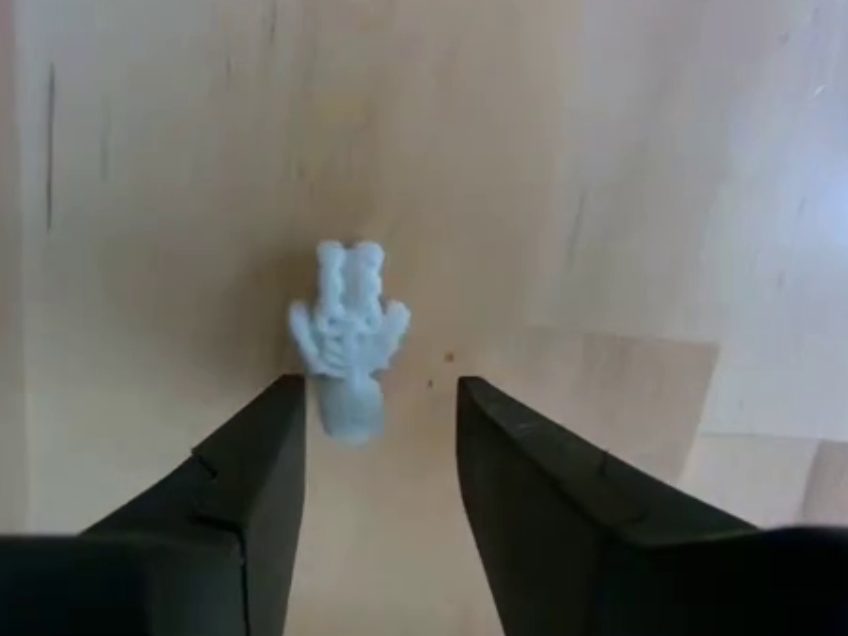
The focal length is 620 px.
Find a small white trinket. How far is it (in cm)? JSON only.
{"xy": [346, 341], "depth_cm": 10.4}
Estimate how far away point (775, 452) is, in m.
0.132
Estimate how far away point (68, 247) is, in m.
0.106
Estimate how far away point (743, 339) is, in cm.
12.4
